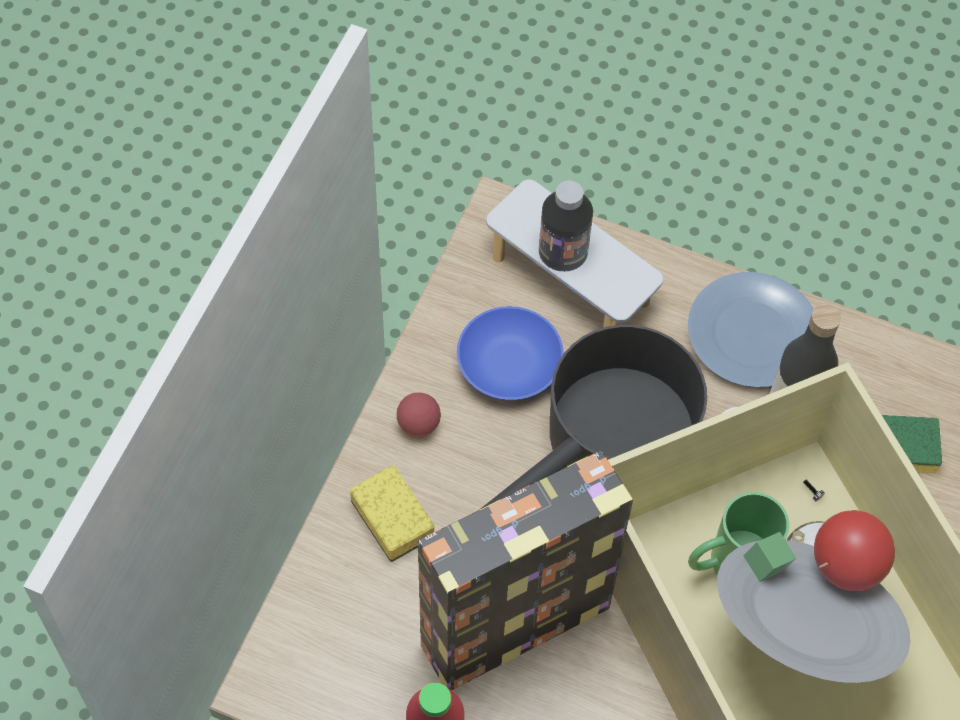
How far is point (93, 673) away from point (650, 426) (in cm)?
67.4

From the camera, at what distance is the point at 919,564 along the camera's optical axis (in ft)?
6.384

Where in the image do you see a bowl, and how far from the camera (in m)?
(509, 352), 2.136 m

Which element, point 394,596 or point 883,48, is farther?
point 883,48

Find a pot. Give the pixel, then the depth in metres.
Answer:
[617, 397], 2.110 metres

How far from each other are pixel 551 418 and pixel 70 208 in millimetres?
1238

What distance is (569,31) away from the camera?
317.7 cm

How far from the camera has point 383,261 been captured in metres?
2.945

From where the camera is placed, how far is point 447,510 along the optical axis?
2042mm

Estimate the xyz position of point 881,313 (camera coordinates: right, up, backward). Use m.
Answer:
(0.633, 0.073, -2.915)

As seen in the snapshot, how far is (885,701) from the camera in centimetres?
194.2

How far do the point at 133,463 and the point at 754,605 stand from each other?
64.7 centimetres

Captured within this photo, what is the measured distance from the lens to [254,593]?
2.564m

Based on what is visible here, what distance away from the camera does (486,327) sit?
7.014ft

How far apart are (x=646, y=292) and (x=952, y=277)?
1.020 metres

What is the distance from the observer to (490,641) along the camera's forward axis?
1873mm

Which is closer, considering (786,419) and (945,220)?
(786,419)

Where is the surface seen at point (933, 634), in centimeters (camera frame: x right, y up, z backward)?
(48.5, -29.4, -197.9)

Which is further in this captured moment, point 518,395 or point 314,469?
point 314,469
